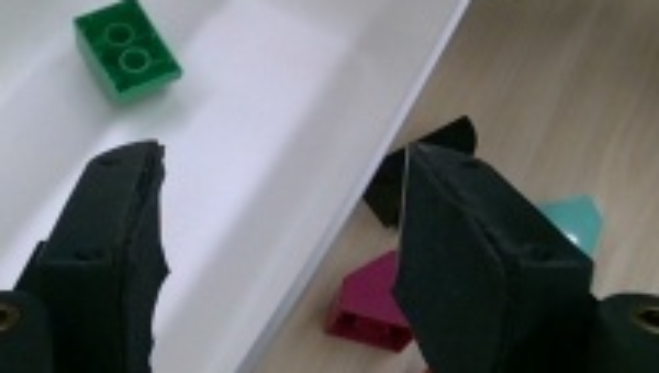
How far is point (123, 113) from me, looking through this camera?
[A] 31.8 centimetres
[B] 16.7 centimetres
[A] 31.8 centimetres
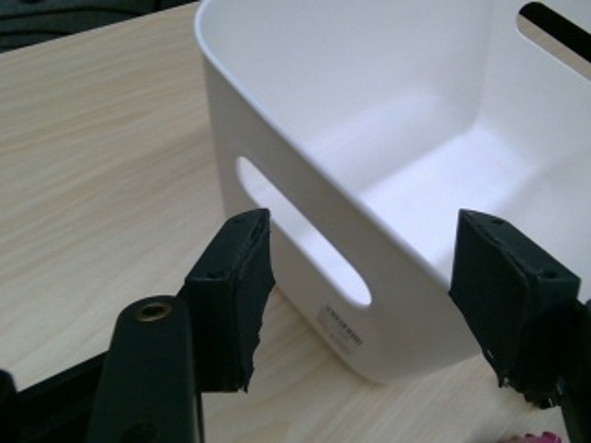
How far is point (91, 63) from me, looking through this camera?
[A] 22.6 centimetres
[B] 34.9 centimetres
[B] 34.9 centimetres
